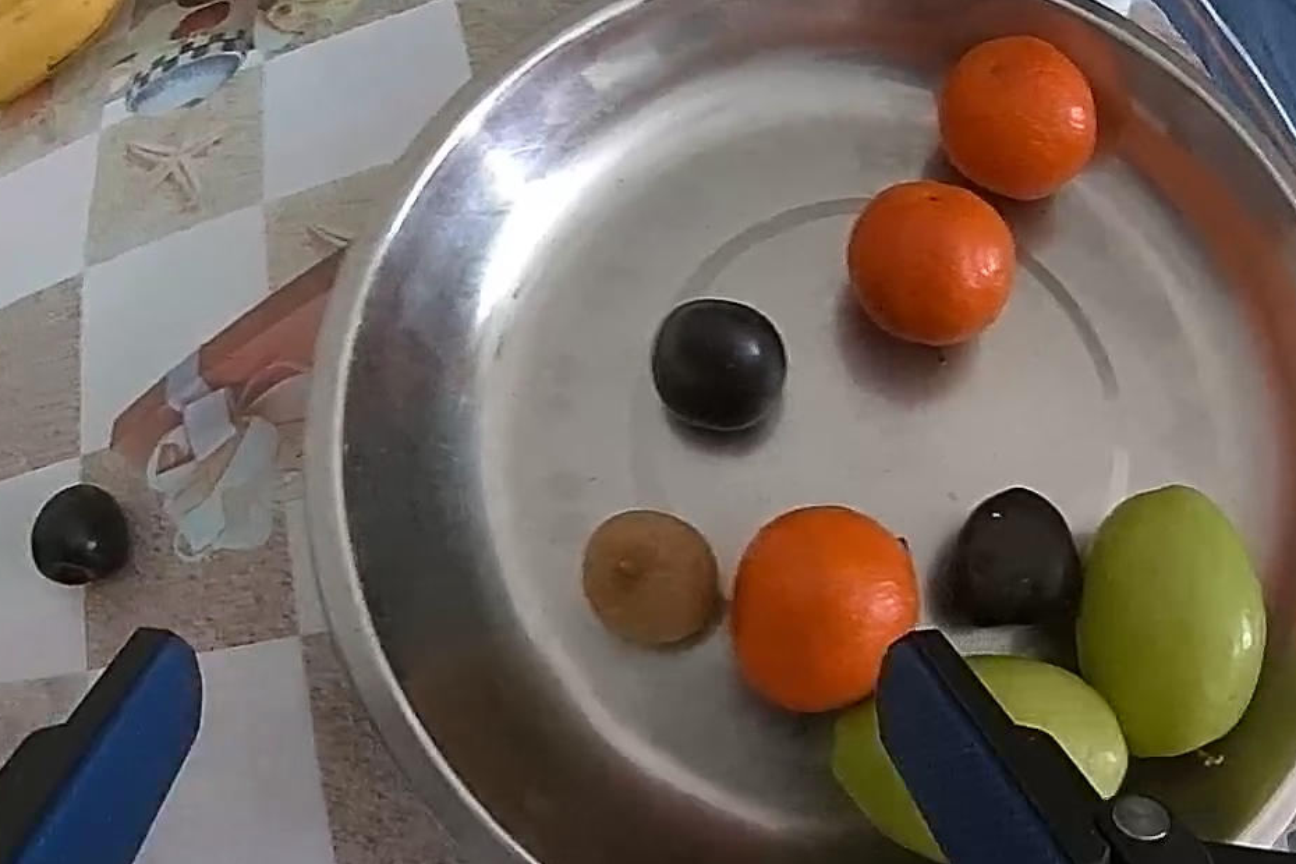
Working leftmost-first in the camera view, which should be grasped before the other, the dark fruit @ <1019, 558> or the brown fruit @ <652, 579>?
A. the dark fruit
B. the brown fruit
B
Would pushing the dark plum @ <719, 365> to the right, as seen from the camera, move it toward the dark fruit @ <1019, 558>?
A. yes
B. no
A
